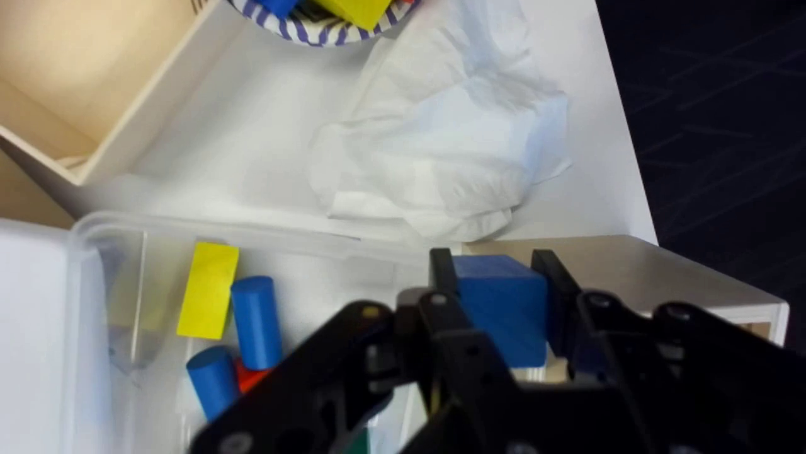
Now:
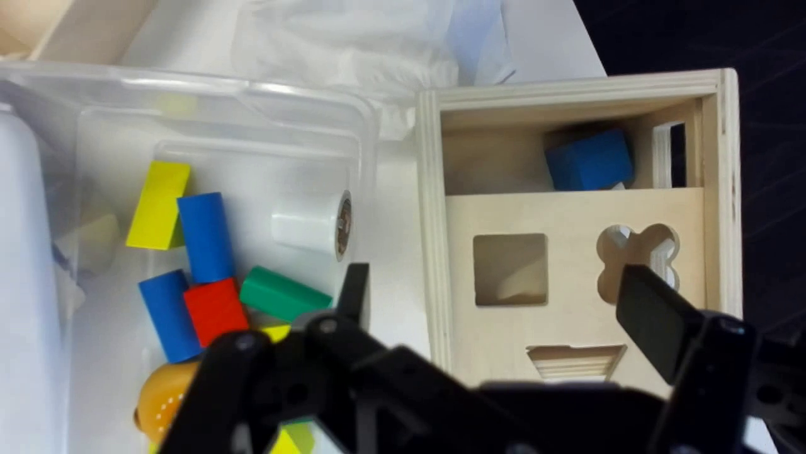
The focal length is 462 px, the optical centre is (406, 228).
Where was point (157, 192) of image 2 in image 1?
[207, 275]
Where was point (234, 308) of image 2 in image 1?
hidden
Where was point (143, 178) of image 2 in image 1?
[189, 259]
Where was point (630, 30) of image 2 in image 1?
[611, 25]
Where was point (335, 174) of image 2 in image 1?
[384, 262]
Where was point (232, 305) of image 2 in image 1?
hidden
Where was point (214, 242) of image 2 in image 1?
[268, 332]
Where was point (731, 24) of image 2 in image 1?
[703, 29]
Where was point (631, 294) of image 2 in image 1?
on the gripper
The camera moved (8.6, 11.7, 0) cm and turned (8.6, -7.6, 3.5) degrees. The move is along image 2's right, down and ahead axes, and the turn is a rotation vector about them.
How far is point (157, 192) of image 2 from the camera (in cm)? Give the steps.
Same point in image 1: (207, 275)
Lens distortion: small
With the camera's turn undone = (207, 275) rotated by (-8.6, 7.6, -3.5) degrees = (277, 353)
Parallax in y = 353 − 192 = 161 px
Pixels from centre = 353 − 228 = 125 px
Depth = (focal length × move down − pixels from centre × move ahead) / parallax = (462 × 11.7 − 125 × 0) / 161 = (5405.4 − 0) / 161 = 5405.4 / 161 = 33.6 cm
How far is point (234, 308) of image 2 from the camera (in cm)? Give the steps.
Same point in image 1: hidden, so can't triangulate
Estimated depth ≈ 32.6 cm
